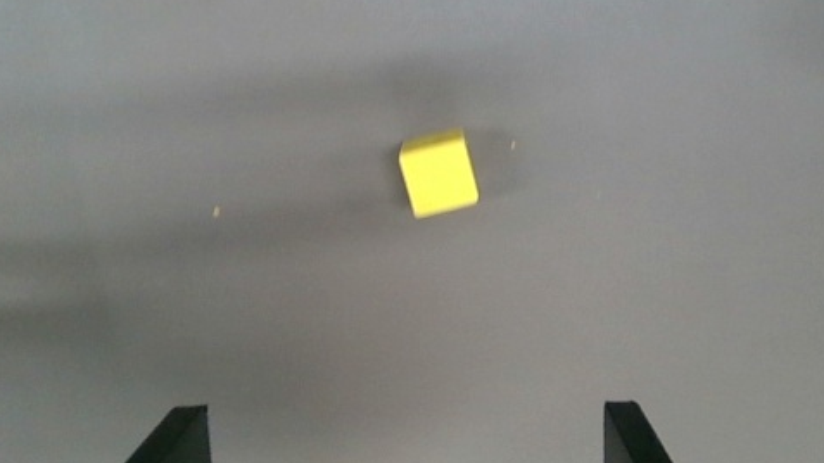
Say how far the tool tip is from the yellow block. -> 0.331 m
